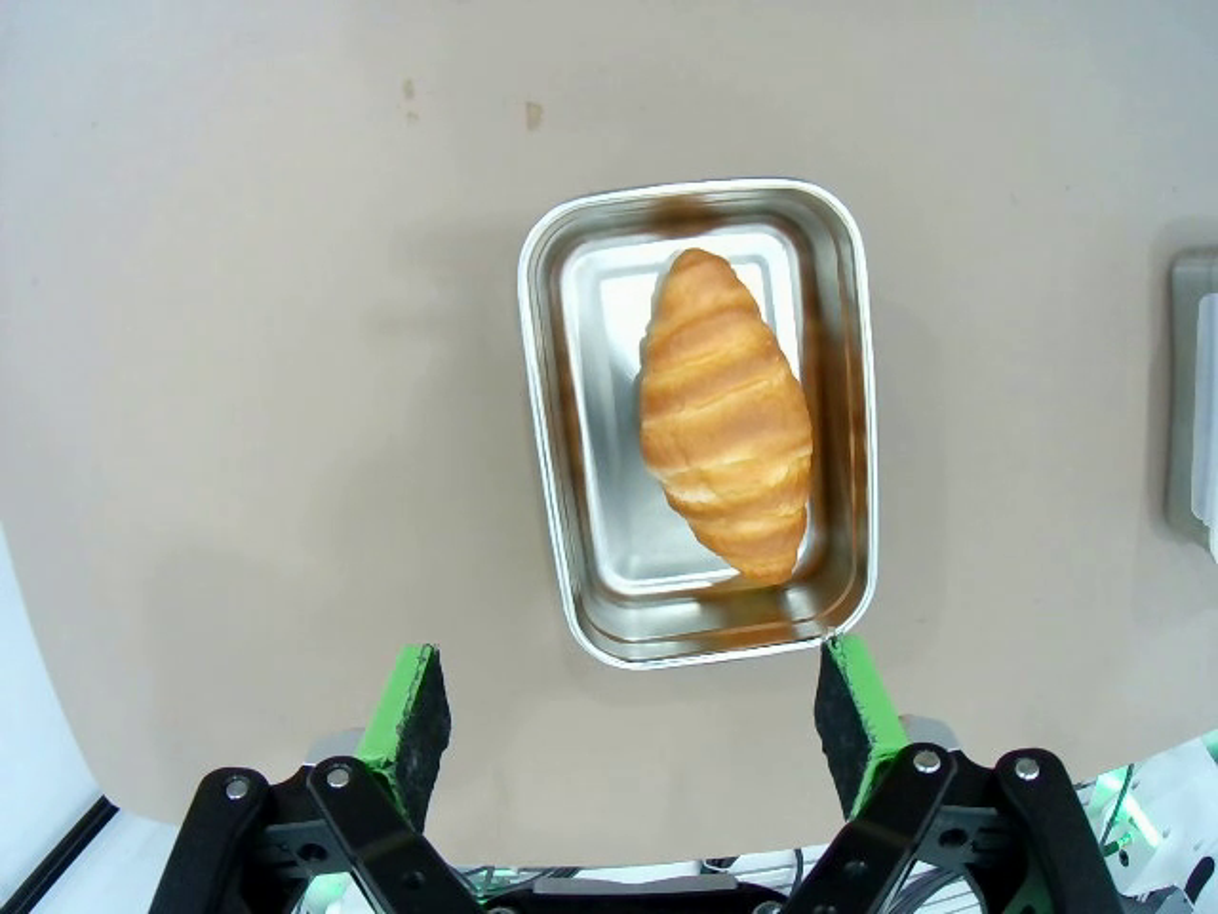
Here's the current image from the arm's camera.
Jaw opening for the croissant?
0.068 metres
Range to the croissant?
0.258 metres
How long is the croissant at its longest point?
0.126 metres
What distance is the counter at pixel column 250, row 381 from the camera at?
0.301 metres
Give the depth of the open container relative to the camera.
0.261 metres
